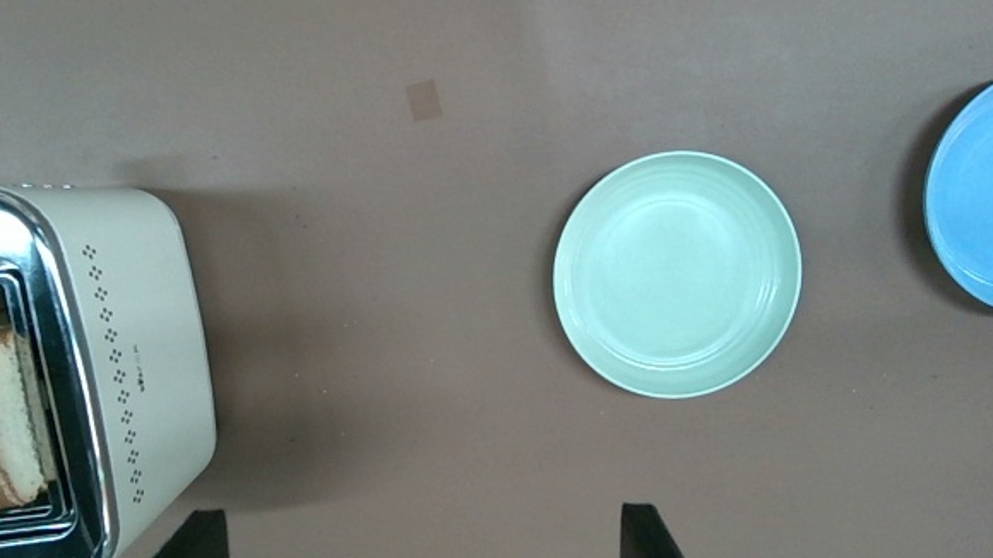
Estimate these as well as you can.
- Would nudging the toaster a little to the right in the camera's view make the gap between the toaster and the gripper larger or smaller?
- smaller
- With col = int(2 * x / width), which index would the toaster get, column 1 or column 0?
- column 0
